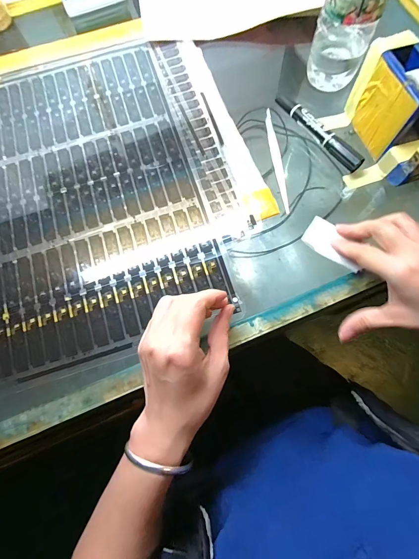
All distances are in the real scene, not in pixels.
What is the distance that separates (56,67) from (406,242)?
50.5 cm

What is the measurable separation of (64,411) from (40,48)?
1.703 feet

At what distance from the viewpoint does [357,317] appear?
0.930 feet

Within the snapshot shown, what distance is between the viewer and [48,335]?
0.972ft

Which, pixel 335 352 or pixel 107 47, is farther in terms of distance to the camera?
pixel 335 352

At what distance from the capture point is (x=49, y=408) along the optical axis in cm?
28.1

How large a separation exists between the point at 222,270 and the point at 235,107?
0.461m

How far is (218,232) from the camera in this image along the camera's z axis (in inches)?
12.55

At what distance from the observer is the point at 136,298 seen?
0.993 ft

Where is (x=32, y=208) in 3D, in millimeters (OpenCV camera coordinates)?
(-211, -84, 340)

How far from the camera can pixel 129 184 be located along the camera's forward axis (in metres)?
0.344

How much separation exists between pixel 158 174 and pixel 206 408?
26.6 cm

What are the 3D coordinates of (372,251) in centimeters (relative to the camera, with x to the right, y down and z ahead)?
(15.5, -2.7, 27.1)

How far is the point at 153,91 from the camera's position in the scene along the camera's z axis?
389 millimetres

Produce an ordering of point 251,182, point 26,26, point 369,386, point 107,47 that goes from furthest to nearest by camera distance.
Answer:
1. point 369,386
2. point 26,26
3. point 107,47
4. point 251,182

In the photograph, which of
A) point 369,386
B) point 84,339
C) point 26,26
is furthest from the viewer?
point 369,386

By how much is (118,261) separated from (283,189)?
20.7cm

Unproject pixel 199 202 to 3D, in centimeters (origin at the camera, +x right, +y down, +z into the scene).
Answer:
(-1.1, -8.9, 33.2)

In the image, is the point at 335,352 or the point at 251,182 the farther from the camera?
the point at 335,352

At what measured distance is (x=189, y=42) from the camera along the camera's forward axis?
41.5cm

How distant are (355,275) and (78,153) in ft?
1.188

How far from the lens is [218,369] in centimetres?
23.8

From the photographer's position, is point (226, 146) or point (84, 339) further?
point (226, 146)
